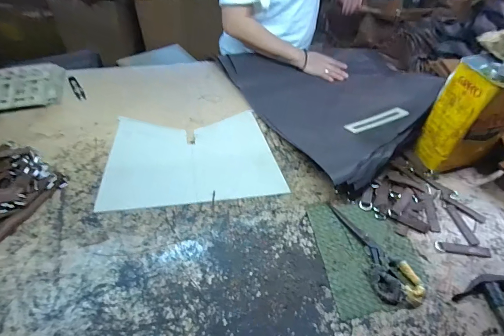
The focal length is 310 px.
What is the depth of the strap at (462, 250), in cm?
61.4
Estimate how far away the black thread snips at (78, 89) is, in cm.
82.1
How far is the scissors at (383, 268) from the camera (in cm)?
58.6
